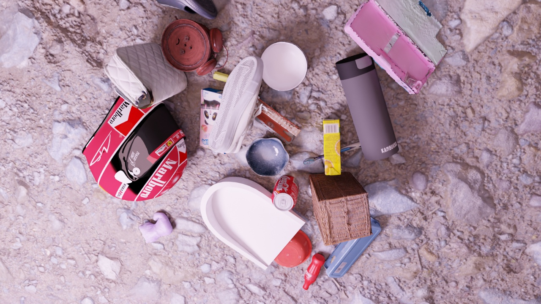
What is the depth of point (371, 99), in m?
0.863
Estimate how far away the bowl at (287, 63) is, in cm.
91.5
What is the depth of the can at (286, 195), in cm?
100.4
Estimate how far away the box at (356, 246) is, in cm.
107.8
